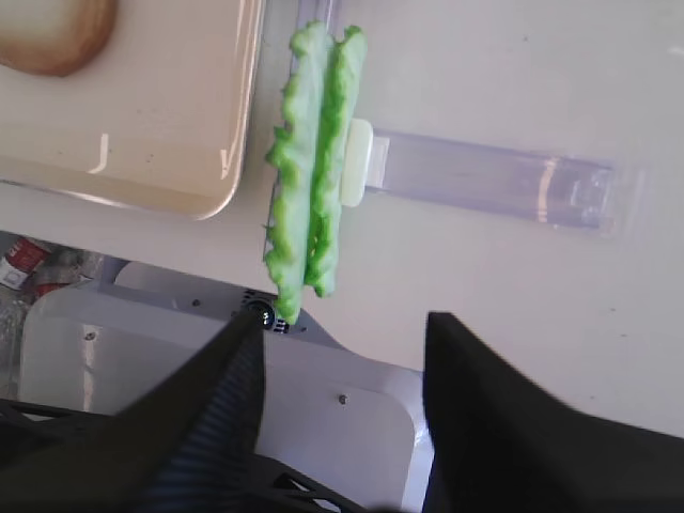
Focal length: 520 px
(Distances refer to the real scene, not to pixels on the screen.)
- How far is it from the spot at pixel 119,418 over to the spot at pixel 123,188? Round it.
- 25 centimetres
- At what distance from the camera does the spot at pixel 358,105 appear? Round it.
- 28 centimetres
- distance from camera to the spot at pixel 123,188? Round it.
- 30 centimetres
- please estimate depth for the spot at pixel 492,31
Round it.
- 26 centimetres
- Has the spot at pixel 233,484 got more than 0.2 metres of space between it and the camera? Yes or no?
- No
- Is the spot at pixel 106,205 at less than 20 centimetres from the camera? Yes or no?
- No
